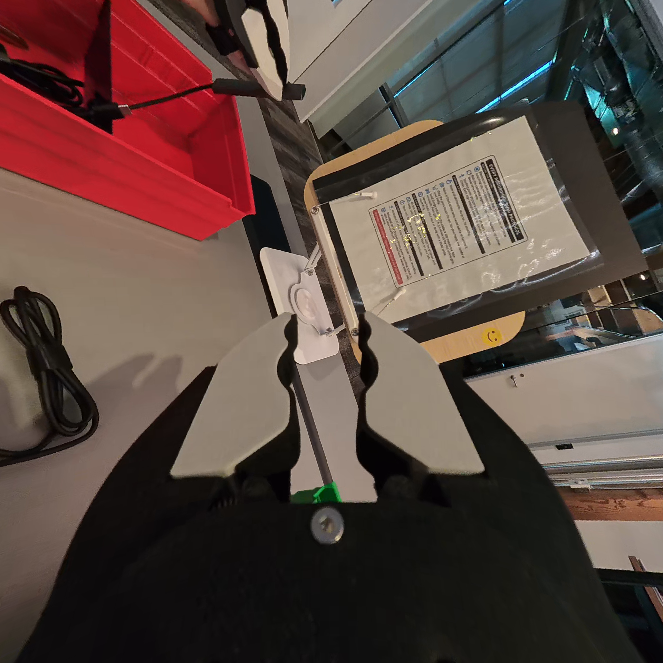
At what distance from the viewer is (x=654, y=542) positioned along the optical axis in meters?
3.333

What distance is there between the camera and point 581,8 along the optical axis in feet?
10.210

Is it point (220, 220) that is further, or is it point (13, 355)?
point (220, 220)

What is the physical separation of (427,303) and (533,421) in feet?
13.004

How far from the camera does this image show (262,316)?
0.452m

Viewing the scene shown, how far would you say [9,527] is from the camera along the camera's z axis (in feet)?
0.618

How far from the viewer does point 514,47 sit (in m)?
3.534

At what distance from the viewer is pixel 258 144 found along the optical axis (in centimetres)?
61.5

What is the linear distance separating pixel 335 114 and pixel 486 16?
1934 mm

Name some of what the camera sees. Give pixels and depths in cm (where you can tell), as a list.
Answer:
- red bin (143,186): 28.4 cm
- coiled black cable (46,366)
- plug (122,109): 24.7 cm

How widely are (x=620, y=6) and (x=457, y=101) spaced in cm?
193.5

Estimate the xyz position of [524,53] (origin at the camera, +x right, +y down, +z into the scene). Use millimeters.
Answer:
(2550, -3671, 3671)

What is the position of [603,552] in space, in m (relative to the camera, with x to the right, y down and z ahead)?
(3.490, 2.831, 3.566)

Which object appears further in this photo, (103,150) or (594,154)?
(594,154)

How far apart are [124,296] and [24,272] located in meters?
0.073

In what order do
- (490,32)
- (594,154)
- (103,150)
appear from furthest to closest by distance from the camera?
(490,32)
(594,154)
(103,150)

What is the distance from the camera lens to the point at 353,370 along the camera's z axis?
2036 millimetres

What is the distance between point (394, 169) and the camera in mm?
407
